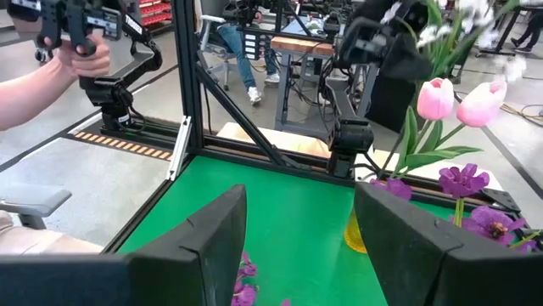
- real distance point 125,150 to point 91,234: 75 centimetres
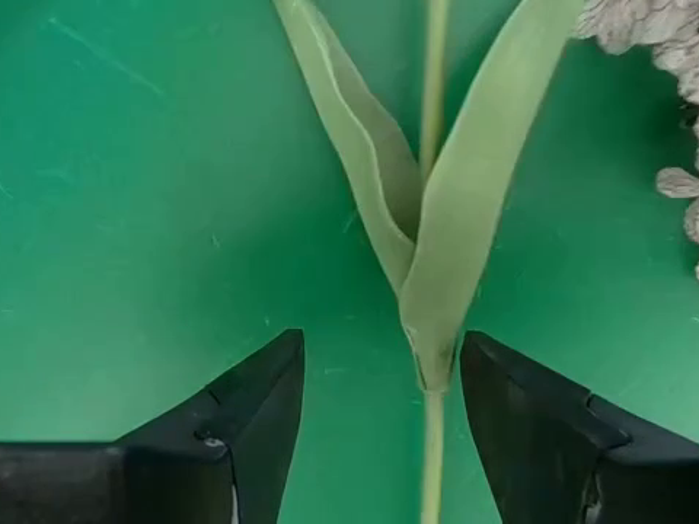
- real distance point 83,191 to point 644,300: 16 centimetres
